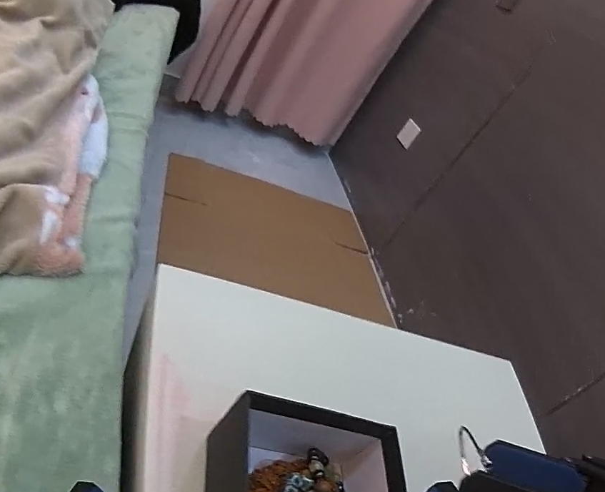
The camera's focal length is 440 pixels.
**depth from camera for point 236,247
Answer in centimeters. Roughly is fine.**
Approx. 116 centimeters.

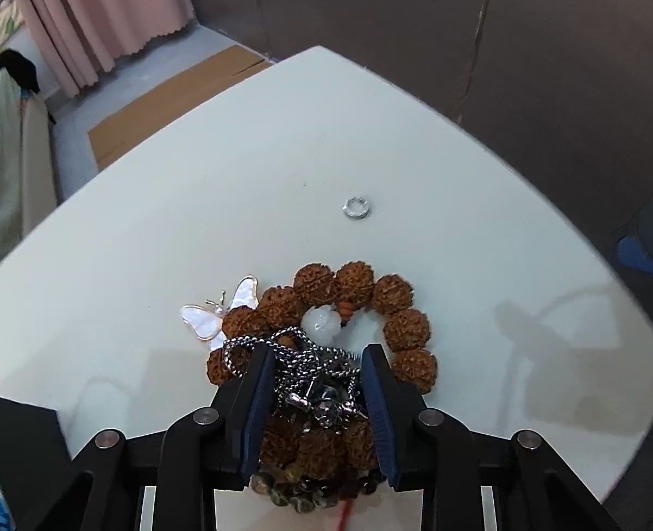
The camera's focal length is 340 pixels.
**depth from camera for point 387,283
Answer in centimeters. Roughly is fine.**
Approx. 14 centimeters.

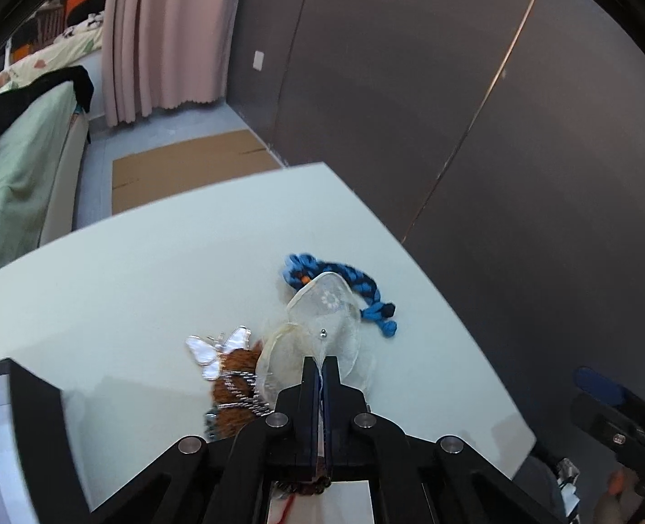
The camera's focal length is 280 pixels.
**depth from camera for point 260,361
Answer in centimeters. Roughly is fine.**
Approx. 13 centimeters.

